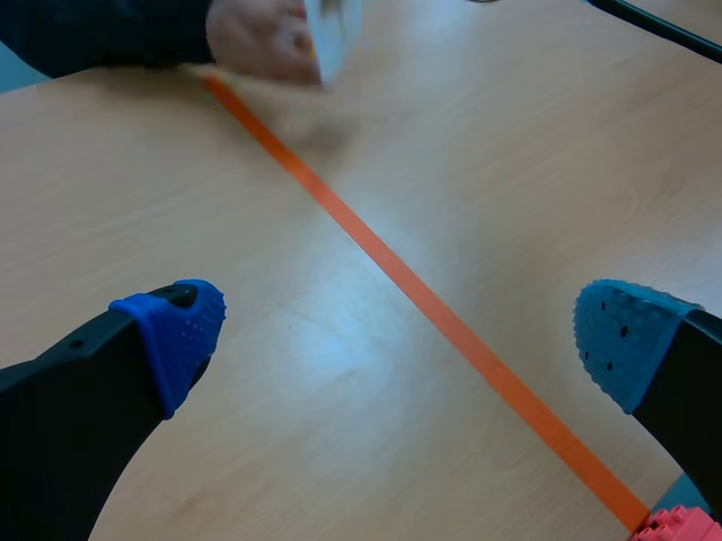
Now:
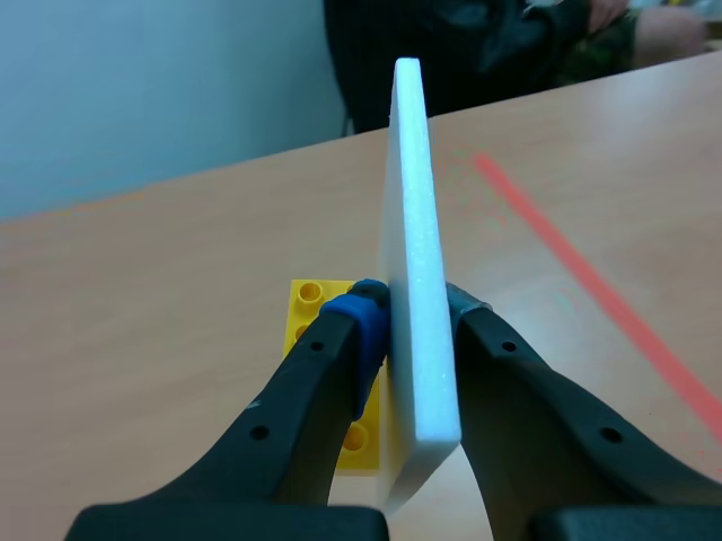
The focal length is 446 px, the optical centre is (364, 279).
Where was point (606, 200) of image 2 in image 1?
[297, 92]
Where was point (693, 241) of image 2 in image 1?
[356, 114]
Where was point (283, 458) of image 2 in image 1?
on the gripper
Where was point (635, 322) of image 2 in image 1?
[308, 175]
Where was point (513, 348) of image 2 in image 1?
on the gripper
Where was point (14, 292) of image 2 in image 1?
out of view
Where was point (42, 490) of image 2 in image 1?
out of view
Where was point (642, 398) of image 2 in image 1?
[306, 223]
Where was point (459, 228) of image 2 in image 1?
[175, 130]
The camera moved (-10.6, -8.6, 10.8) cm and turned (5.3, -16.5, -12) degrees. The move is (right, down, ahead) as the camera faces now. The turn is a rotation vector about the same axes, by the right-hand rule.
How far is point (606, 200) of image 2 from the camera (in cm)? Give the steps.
Match in image 1: (297, 92)
Lens distortion: small
With the camera's turn undone = (297, 92) rotated by (-5.3, 16.5, 12) degrees = (461, 141)
Disparity in x = 461 - 606 = -145 px
Pixels from centre = 461 - 364 = 97 px
Depth = (focal length × move right - pixels from centre × move ahead) / disparity = (446 × (-10.6) - 97 × 10.8) / (-145) = (-4727.6 - 1047.6) / (-145) = -5775.2 / (-145) = 39.8 cm
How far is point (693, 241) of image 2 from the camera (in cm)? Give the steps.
Match in image 1: (356, 114)
Lens distortion: small
With the camera's turn undone = (356, 114) rotated by (-5.3, 16.5, 12) degrees = (516, 168)
Disparity in x = 516 - 693 = -177 px
Pixels from centre = 516 - 364 = 152 px
Depth = (focal length × move right - pixels from centre × move ahead) / disparity = (446 × (-10.6) - 152 × 10.8) / (-177) = (-4727.6 - 1641.6) / (-177) = -6369.2 / (-177) = 36.0 cm
